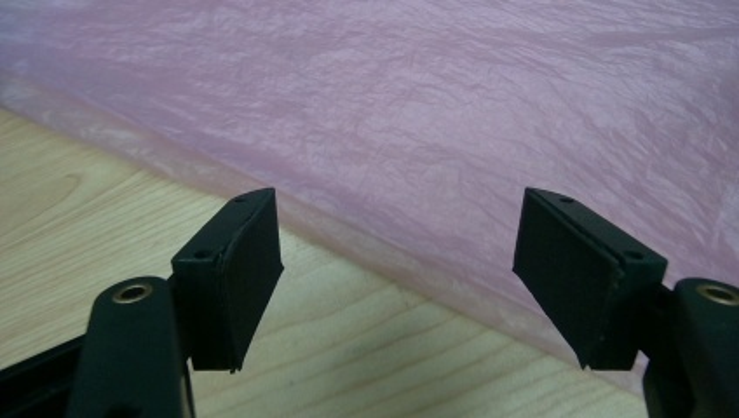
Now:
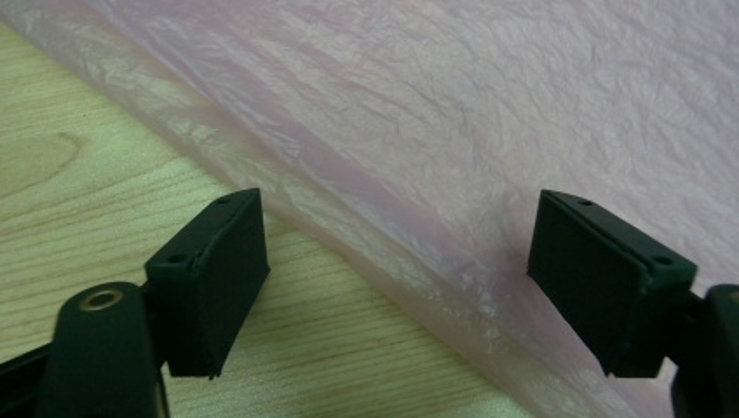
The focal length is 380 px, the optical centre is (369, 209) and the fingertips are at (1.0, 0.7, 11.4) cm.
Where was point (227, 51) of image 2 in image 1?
[154, 103]
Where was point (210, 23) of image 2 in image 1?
[144, 93]
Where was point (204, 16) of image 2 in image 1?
[140, 90]
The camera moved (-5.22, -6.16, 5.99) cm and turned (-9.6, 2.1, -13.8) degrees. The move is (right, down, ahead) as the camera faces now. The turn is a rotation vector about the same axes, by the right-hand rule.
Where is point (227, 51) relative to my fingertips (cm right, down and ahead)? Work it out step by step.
In image 1: (154, 103)
Lens distortion: small
With the camera's turn undone = (154, 103) rotated by (9.6, -2.1, 13.8) degrees = (161, -29)
Shift in y = -29 - 51 = -80 px
Pixels from centre = -29 - 209 = -238 px
Depth = (focal length * move down - pixels from centre * move ahead) / shift = (380 * (-6.16) - (-238) * 5.99) / (-80) = (-2340.8 - (-1425.62)) / (-80) = -915.18 / (-80) = 11.4 cm
Right of the camera = (x - centre x) * depth / focal length = (227 - 369) * 11.4 / 380 = -4.3 cm
Down from the camera = (y - centre y) * depth / focal length = (51 - 209) * 11.4 / 380 = -4.7 cm
Offset = (right, down, depth) - fingertips = (-4.3, -4.7, 11.4) - (1.0, 0.7, 11.4) = (-5.3, -5.4, 0.0) cm
Between the fingers? no
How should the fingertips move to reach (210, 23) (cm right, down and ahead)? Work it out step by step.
In image 1: (144, 93)
Lens distortion: small
With the camera's turn undone = (144, 93) rotated by (9.6, -2.1, 13.8) degrees = (151, -44)
Shift in y = -44 - 23 = -67 px
Pixels from centre = -44 - 209 = -253 px
Depth = (focal length * move down - pixels from centre * move ahead) / shift = (380 * (-6.16) - (-253) * 5.99) / (-67) = (-2340.8 - (-1515.47)) / (-67) = -825.33 / (-67) = 12.3 cm
Right of the camera = (x - centre x) * depth / focal length = (210 - 369) * 12.3 / 380 = -5.1 cm
Down from the camera = (y - centre y) * depth / focal length = (23 - 209) * 12.3 / 380 = -6.0 cm
Offset = (right, down, depth) - fingertips = (-5.1, -6.0, 12.3) - (1.0, 0.7, 11.4) = (-6.1, -6.7, 0.9) cm
Between the fingers? no
